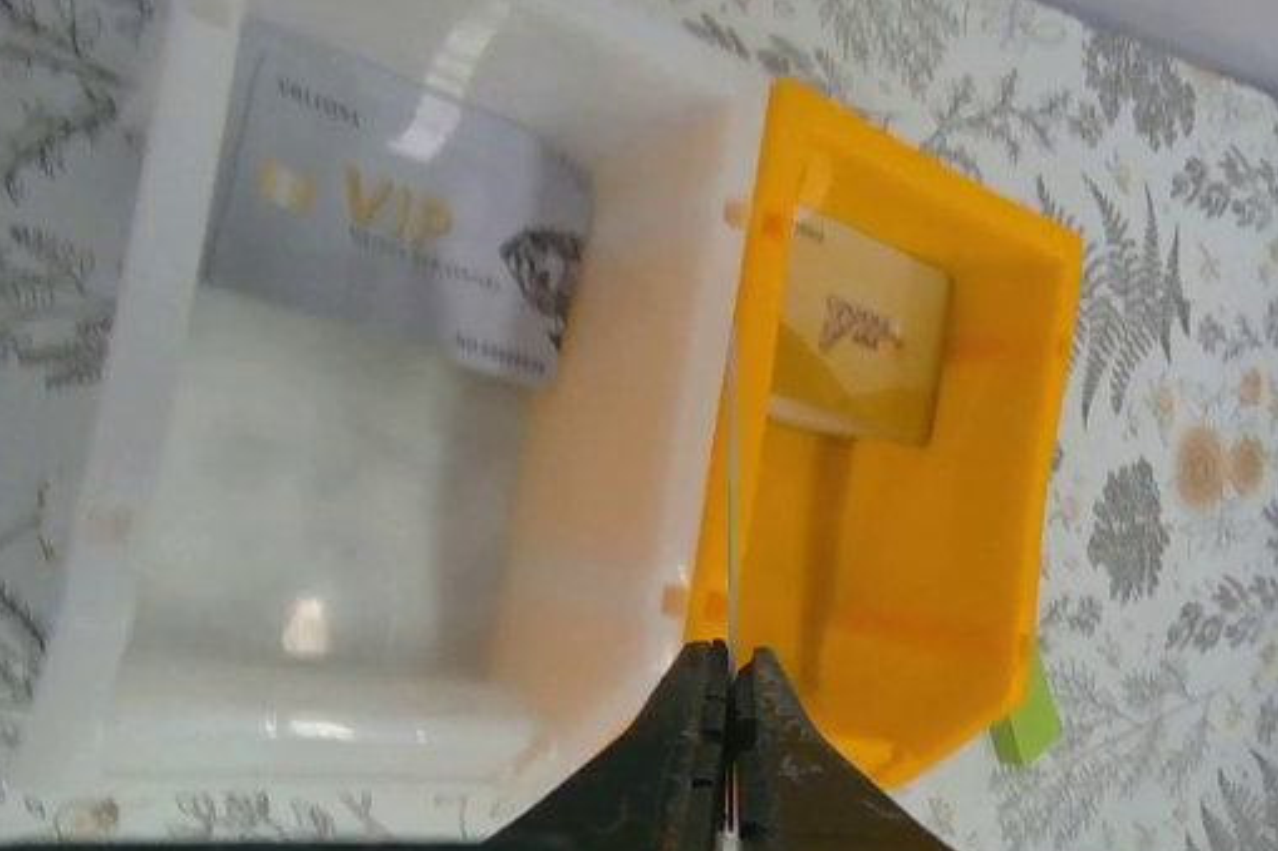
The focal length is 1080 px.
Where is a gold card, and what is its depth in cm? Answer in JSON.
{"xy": [867, 299], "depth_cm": 31.7}
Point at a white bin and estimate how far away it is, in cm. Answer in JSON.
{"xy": [282, 643], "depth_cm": 26.7}
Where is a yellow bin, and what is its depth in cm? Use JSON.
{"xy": [875, 533], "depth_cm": 35.5}
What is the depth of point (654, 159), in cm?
26.5
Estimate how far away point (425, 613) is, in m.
0.286
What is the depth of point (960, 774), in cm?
41.7
